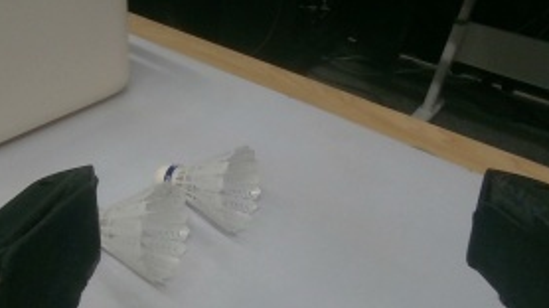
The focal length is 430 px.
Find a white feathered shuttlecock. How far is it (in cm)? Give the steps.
Location: (143, 226)
Edges: (140, 192), (149, 280)
Size in pixels = sqrt((149 - 140)^2 + (280 - 192)^2) = 88 px
Real size ≈ 5.5 cm
Depth = focal length * real size / size in pixels = 430 * 5.5 / 88 = 26.9 cm
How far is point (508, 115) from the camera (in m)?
1.79
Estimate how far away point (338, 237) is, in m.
0.33
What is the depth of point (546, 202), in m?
0.07
